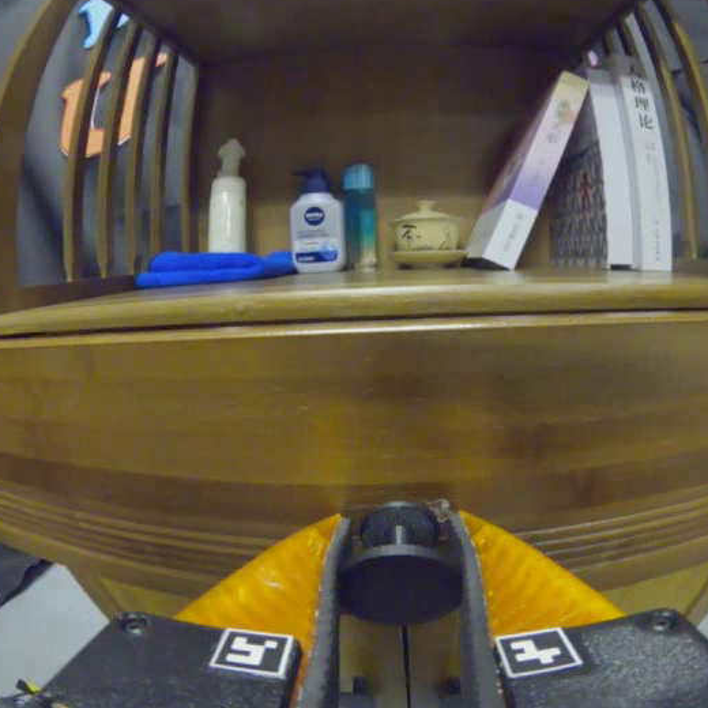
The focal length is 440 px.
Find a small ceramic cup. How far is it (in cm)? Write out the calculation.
Pixel: (428, 232)
Endpoints: (391, 226), (459, 226)
Span in the image = 459 - 391 = 68 px
True span ≈ 7.2 cm
Depth = focal length · true span / span in the image = 440 · 7.2 / 68 = 46.6 cm
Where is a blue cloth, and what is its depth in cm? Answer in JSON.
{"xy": [180, 268], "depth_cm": 37.7}
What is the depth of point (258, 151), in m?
0.484
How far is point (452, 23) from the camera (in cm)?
39.2
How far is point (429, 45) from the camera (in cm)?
45.0
